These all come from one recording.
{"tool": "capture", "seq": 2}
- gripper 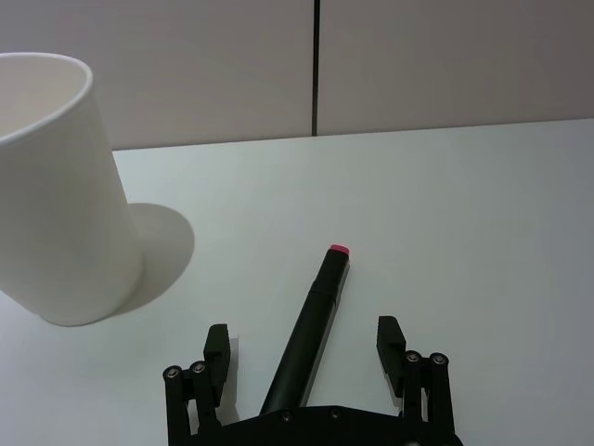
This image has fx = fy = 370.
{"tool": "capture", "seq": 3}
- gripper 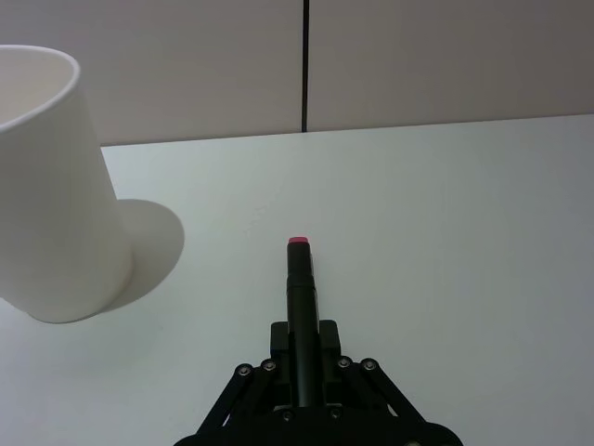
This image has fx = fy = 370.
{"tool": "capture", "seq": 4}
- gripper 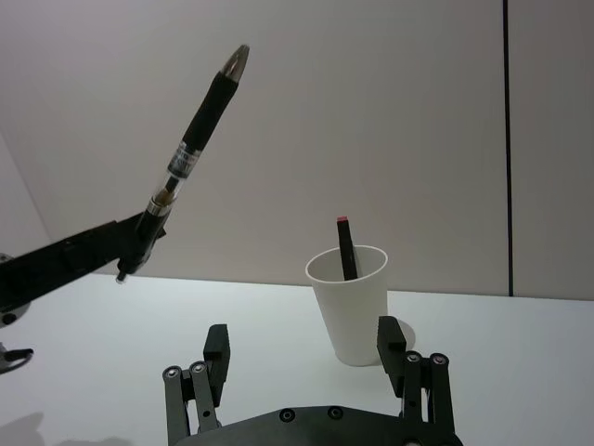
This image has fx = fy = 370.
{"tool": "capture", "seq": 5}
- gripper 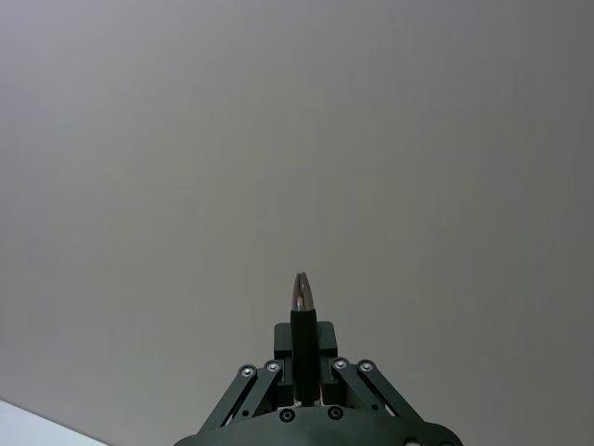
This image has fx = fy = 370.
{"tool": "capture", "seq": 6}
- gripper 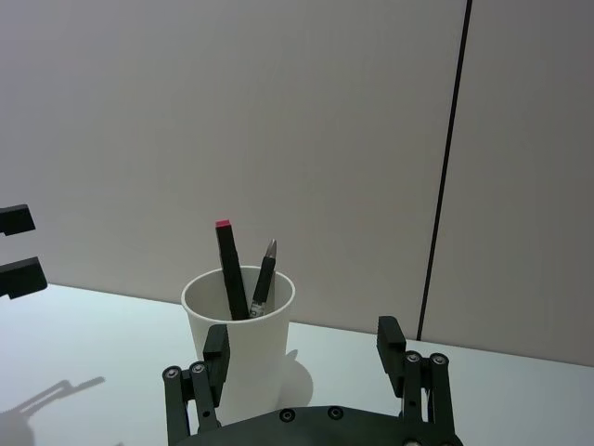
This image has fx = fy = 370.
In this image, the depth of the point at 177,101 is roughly 0.39 m.
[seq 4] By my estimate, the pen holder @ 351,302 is 0.36 m from the camera.
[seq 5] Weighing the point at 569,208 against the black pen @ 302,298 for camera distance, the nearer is the black pen @ 302,298.
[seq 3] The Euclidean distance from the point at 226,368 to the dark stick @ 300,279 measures 0.07 m.
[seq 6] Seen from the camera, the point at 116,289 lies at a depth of 0.50 m.
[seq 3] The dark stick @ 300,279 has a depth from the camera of 0.18 m.
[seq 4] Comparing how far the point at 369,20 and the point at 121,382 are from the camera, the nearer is the point at 369,20.
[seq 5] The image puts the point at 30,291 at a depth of 0.53 m.
